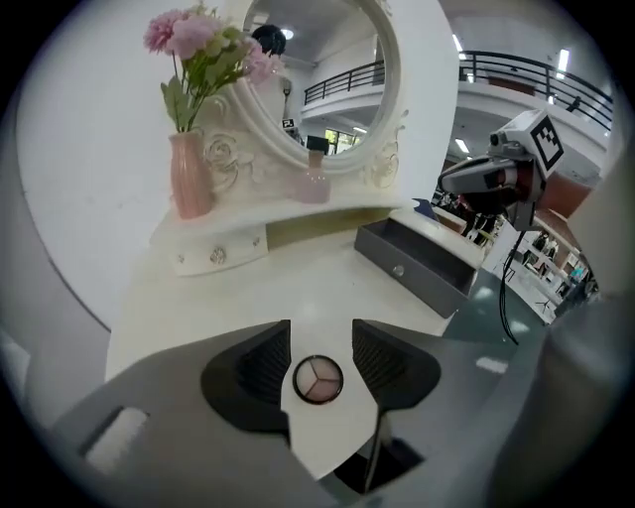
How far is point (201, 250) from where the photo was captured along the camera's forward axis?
201mm

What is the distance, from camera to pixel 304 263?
0.286m

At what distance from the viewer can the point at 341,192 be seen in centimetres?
42.8

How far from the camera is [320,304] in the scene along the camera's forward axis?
0.713ft

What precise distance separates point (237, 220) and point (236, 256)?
0.063m

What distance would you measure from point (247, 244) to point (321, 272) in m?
0.141

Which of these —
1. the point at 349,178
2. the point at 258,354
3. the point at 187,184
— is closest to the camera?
the point at 258,354

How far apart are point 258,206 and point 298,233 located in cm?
11.9

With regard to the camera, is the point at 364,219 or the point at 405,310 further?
the point at 364,219

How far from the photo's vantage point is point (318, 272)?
0.272m

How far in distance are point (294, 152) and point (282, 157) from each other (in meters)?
0.032

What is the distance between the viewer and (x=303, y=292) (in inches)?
9.10

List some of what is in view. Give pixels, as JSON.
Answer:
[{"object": "round eyeshadow compact", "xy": [317, 380]}]

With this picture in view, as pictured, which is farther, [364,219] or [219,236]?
[364,219]

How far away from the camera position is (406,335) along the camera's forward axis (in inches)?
2.41

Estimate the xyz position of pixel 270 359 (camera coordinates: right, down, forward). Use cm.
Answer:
(-2.6, 5.7, 6.7)

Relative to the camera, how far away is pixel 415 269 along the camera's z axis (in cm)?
23.9

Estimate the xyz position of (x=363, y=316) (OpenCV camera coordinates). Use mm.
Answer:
(65, 95, 207)
